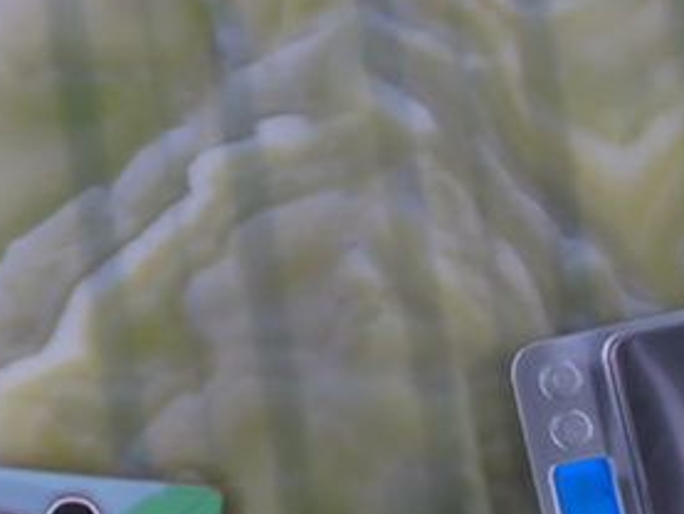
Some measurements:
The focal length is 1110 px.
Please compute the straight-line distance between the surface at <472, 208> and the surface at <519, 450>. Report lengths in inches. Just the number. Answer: 2.5
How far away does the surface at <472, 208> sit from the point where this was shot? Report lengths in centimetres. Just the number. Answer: 28.7
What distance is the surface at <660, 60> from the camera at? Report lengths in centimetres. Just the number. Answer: 28.6
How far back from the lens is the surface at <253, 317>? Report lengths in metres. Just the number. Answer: 0.287
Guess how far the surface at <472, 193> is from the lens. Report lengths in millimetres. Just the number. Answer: 287
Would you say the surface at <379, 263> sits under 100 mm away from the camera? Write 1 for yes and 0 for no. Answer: 0
